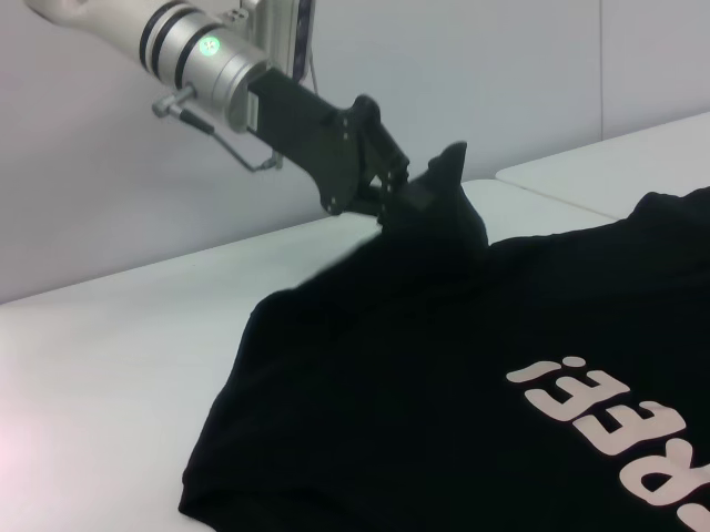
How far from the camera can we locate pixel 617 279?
52.5 cm

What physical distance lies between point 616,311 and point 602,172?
14.17 inches

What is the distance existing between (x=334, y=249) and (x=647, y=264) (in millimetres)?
302

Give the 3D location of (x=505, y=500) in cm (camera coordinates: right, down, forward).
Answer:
(6.9, 11.2, 32.5)

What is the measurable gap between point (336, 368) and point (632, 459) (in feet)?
0.633

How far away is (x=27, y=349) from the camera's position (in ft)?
1.930

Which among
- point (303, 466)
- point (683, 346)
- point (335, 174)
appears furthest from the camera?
point (335, 174)

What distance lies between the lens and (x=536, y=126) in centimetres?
89.8

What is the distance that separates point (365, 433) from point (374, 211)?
18.5 cm

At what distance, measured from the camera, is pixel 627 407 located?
37.9 centimetres

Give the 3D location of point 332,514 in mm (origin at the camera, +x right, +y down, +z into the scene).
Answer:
(-14, 121, 331)

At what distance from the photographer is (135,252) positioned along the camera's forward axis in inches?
29.82

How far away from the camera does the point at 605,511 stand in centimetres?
31.0

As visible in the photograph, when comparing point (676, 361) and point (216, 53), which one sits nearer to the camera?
point (676, 361)

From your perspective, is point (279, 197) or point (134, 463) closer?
point (134, 463)

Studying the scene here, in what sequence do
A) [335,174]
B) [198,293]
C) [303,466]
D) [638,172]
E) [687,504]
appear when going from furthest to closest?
[638,172]
[198,293]
[335,174]
[303,466]
[687,504]

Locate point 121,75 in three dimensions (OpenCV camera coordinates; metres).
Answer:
(-0.250, -0.200, 0.706)

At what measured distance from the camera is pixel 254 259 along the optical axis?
2.328 feet

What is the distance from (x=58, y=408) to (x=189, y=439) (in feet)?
0.408

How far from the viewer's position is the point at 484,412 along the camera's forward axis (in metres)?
0.393

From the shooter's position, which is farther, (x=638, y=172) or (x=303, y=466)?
(x=638, y=172)

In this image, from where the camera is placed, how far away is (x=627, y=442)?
0.352m

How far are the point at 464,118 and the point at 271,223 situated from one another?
0.922ft
